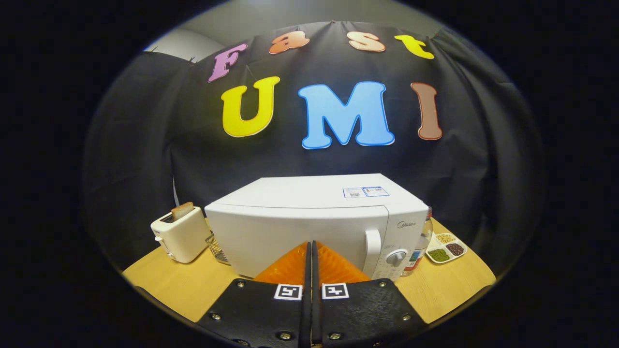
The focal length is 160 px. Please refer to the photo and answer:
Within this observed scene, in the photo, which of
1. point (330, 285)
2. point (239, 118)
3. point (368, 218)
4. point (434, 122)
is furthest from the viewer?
point (239, 118)

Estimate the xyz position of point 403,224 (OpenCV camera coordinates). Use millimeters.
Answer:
(131, 75, 198)

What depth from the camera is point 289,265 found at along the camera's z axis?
0.322 feet

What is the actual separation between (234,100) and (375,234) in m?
0.786

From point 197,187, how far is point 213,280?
0.593 metres

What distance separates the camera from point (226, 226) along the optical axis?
0.241 m

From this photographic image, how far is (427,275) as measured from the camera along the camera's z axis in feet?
0.797

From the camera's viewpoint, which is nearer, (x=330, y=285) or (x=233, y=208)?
(x=330, y=285)

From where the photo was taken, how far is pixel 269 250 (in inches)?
9.42

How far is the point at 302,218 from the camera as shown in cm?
21.2

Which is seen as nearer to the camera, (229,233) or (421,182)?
(229,233)

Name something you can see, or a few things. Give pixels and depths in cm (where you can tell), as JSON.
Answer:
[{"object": "desk", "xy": [164, 285]}, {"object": "toaster", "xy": [181, 234]}, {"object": "microwave", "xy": [310, 222], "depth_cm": 21.1}]

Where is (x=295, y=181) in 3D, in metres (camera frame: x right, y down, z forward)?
(-0.048, 0.002, 0.420)

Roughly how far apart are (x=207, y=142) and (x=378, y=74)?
84.5 cm

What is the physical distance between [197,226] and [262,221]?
0.387 metres

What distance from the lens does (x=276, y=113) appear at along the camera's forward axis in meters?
0.572

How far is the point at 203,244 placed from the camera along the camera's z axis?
42.0 cm

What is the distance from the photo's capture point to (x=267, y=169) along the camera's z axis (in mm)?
622
